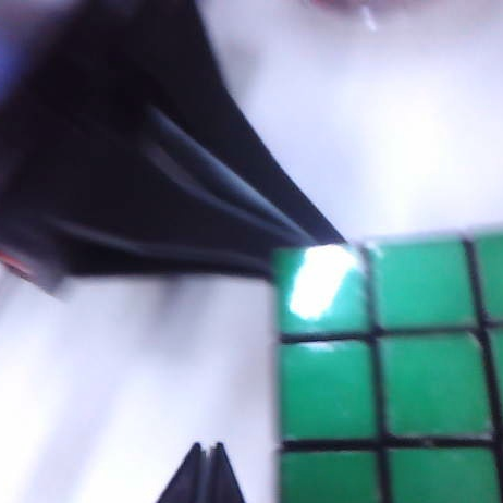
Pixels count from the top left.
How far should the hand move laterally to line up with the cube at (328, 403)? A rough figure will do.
right 2 cm
